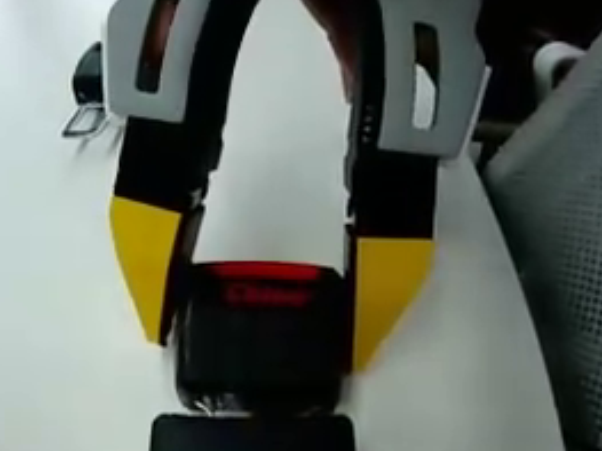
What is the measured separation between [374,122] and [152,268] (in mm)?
75

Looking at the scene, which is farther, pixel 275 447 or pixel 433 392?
pixel 433 392

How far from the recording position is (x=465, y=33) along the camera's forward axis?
0.382ft

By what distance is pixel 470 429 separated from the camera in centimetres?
14.0

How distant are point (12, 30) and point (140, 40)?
346mm

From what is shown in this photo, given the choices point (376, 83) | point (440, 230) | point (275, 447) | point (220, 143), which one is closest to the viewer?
point (275, 447)

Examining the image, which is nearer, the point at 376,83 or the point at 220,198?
the point at 376,83

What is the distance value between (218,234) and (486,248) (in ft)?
0.37

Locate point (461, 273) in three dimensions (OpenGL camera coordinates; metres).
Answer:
(0.064, -0.017, -0.185)

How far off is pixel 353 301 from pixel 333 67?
0.652 ft

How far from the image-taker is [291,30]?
333 millimetres

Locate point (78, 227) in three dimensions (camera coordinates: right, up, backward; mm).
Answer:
(-93, 2, -189)

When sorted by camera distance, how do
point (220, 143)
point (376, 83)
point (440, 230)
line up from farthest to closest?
point (440, 230)
point (220, 143)
point (376, 83)

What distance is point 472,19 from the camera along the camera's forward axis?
11.5 centimetres

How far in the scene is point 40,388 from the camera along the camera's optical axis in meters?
0.14

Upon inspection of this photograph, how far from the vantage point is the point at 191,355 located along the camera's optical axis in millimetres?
128

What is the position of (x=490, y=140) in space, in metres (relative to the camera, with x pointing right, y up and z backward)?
(0.286, 0.138, -0.692)

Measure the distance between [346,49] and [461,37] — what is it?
46mm

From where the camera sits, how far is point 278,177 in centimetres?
21.6

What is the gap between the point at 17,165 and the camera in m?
0.22

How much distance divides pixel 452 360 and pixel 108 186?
16.1cm

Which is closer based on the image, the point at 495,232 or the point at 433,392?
the point at 433,392

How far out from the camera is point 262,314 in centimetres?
13.6
